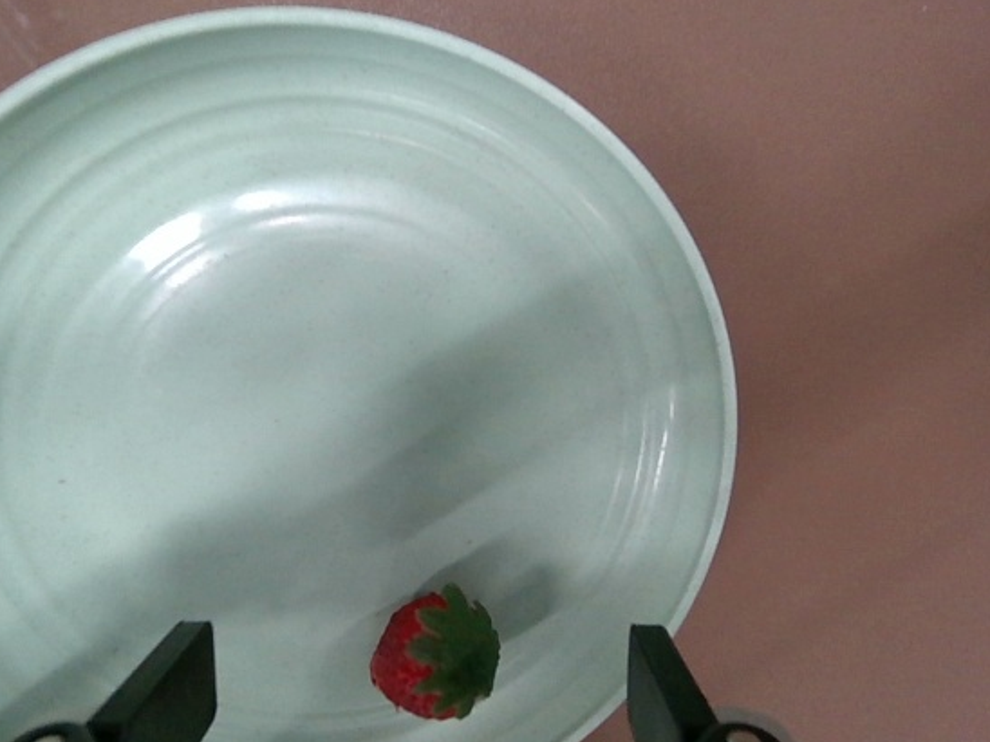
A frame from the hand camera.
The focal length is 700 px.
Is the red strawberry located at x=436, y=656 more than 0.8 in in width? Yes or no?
Yes.
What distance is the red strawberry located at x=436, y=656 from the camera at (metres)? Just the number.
0.176
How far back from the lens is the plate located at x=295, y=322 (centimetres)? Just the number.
16.9
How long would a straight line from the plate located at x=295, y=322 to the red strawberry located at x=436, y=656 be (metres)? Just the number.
0.090
